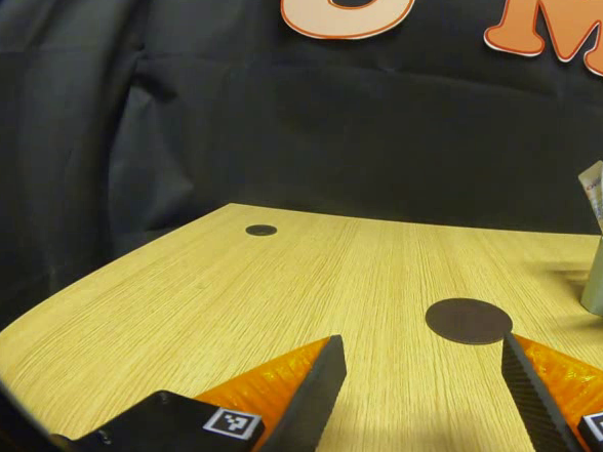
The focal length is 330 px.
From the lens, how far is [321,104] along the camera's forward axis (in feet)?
2.06

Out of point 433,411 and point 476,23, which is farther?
point 476,23

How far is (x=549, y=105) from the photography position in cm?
47.8

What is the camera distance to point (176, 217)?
73.1cm

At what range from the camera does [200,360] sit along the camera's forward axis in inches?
10.77

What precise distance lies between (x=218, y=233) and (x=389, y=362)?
0.43 m

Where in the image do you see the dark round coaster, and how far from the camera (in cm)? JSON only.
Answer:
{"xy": [469, 319], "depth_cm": 32.2}

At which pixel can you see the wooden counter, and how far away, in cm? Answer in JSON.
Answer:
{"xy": [344, 284], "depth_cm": 42.4}

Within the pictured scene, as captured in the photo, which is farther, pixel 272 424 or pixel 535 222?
pixel 535 222

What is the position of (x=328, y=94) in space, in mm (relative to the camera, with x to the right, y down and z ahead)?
(40, -297, 617)

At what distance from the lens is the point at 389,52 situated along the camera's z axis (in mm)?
542

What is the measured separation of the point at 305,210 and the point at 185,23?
0.56 m

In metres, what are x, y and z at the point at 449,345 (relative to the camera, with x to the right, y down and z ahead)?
(0.135, 0.140, 0.282)

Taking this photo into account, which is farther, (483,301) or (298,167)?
(298,167)

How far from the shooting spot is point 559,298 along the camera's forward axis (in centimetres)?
33.0

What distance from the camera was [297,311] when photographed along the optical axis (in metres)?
0.36

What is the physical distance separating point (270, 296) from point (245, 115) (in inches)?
18.75

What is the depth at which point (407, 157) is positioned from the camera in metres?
0.63

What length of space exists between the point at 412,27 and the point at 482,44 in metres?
0.15
